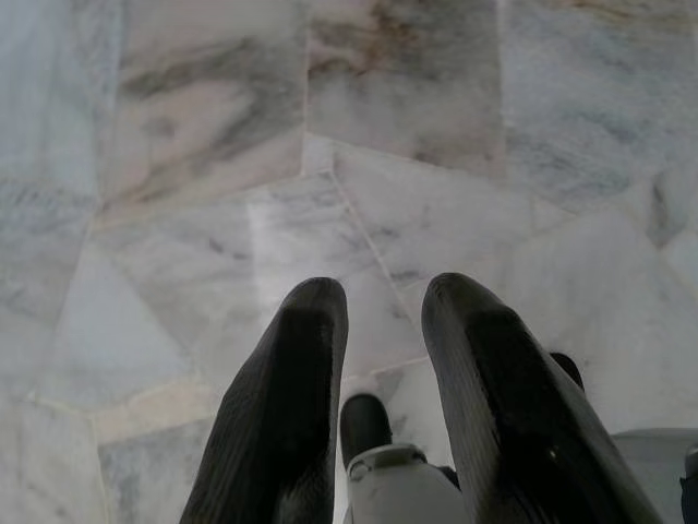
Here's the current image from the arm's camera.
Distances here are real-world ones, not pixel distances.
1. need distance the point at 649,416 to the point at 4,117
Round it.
1.11 m or so.
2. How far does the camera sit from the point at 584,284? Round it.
0.67 m, roughly.
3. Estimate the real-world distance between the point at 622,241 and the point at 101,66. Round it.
It's about 0.90 m.
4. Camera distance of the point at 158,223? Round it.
I'd estimate 0.69 m.
